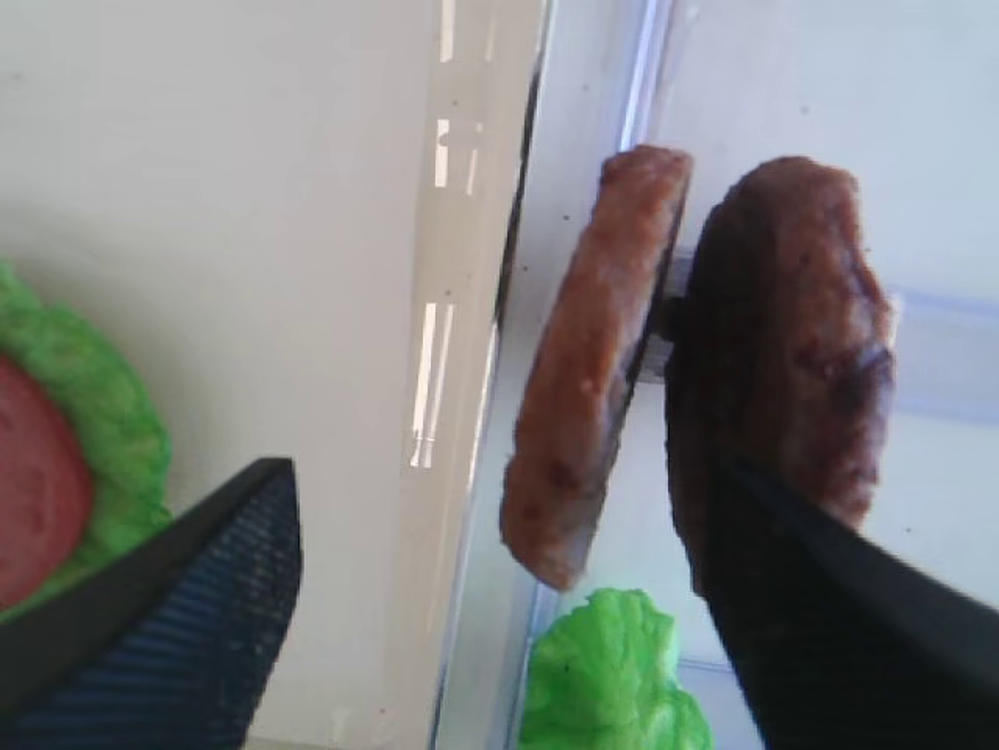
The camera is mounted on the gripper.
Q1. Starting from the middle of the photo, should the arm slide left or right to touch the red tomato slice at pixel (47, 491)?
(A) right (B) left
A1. B

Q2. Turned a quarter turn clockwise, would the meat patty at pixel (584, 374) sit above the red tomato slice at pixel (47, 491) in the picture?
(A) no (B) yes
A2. A

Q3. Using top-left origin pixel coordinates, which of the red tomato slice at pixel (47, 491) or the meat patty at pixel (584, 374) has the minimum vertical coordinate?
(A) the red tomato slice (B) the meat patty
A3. B

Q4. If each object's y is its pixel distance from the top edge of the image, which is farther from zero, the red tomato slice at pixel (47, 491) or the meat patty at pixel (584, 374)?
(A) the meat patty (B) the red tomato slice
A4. B

